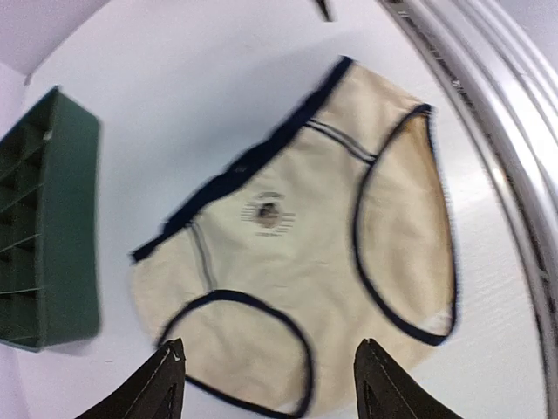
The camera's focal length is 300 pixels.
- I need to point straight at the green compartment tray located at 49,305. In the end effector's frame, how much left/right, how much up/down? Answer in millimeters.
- 210 millimeters left, 93 millimeters down
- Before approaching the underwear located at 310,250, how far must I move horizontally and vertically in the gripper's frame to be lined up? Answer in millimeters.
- 30 millimeters right, 38 millimeters down
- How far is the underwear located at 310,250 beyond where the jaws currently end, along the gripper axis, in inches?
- 4.8 inches
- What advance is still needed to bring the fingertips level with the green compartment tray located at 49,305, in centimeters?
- 9.2 centimeters
